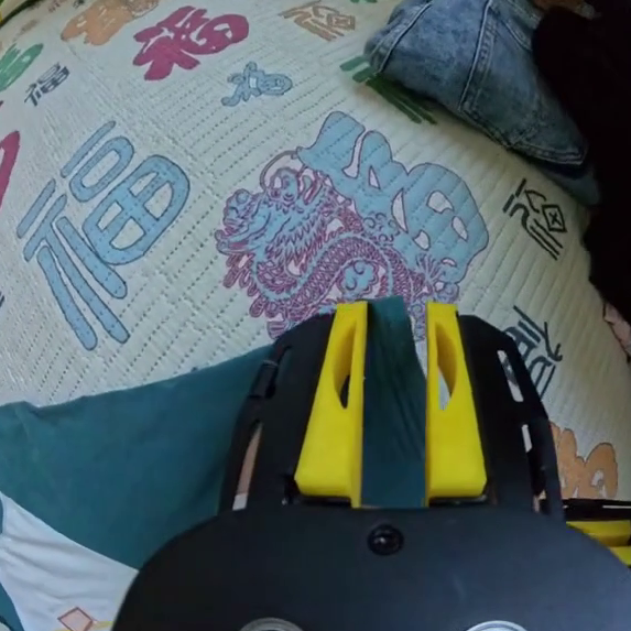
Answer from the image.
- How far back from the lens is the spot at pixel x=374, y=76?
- 6.8 in
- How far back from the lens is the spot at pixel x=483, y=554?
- 1.5 in
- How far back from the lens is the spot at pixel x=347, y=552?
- 1.8 in
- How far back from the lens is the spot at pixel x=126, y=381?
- 4.9 in
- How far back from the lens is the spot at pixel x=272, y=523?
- 2.1 in
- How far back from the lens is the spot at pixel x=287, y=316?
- 5.5 in
